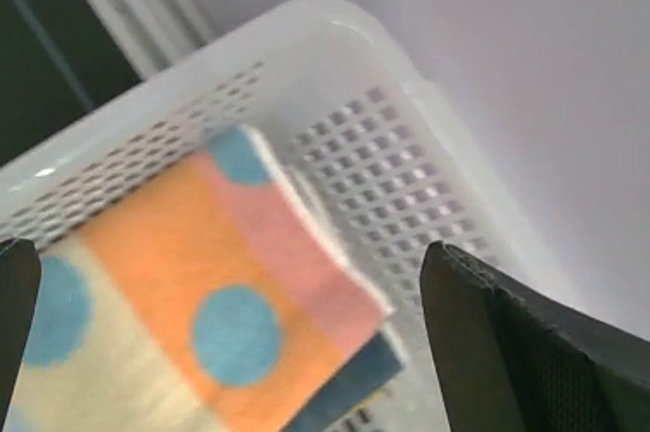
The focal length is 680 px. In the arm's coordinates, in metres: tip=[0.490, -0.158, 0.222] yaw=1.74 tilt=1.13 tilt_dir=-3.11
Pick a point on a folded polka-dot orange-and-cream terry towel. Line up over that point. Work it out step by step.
Folded polka-dot orange-and-cream terry towel: pixel (149, 375)
Going straight down, the gripper lands at: (130, 303)
Offset right in the image ≈ 0.010 m
Offset up in the image ≈ -0.032 m
Image right, in the arm's axes = (cos(yaw), sin(yaw)) = (cos(1.74), sin(1.74)) = (-0.168, 0.986)
Image up, in the arm's axes = (-sin(yaw), cos(yaw)) = (-0.986, -0.168)
Move = offset right * image right + offset up * image up = 0.010 * (-0.168, 0.986) + (-0.032) * (-0.986, -0.168) = (0.030, 0.015) m
Goal = tip + move = (0.490, -0.158) + (0.030, 0.015) = (0.520, -0.143) m
Length of the move = sqrt(0.030^2 + 0.015^2) = 0.034 m
Lined up to begin with (within 0.02 m)? 0.034 >= 0.02, so no
